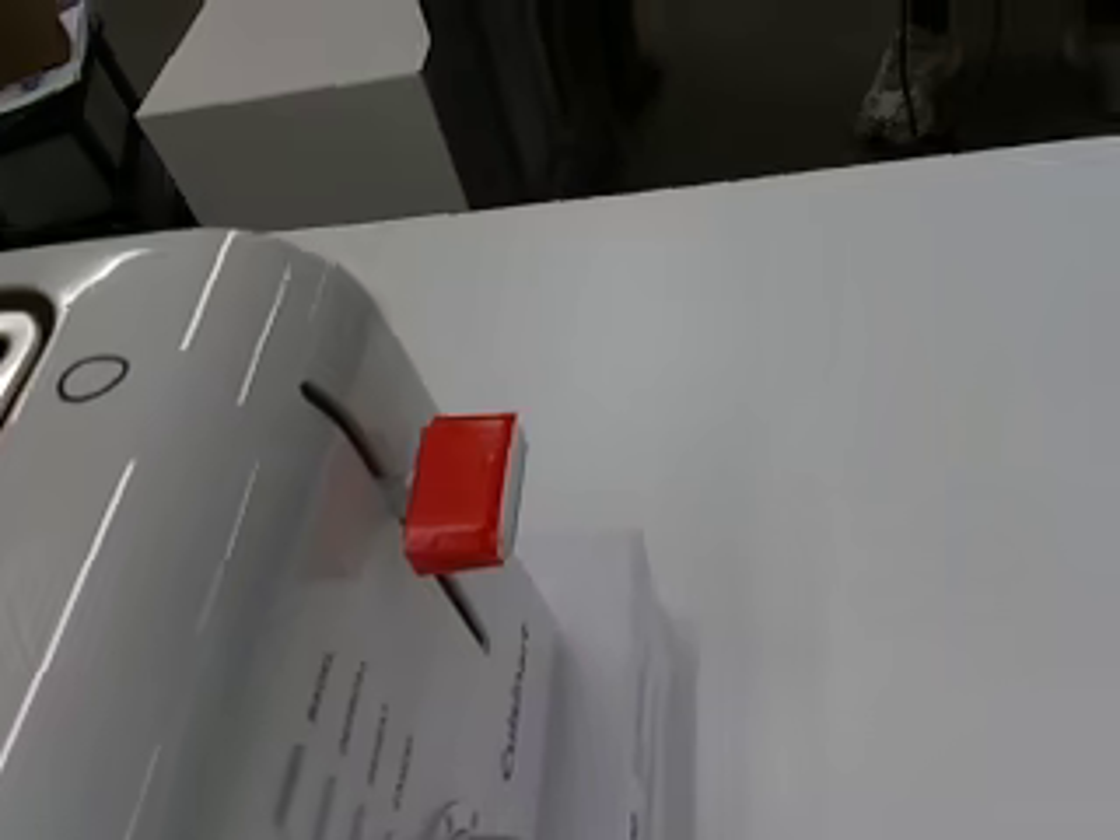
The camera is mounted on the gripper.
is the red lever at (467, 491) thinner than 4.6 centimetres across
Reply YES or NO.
YES.
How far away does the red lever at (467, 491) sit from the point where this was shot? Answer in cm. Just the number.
21.8
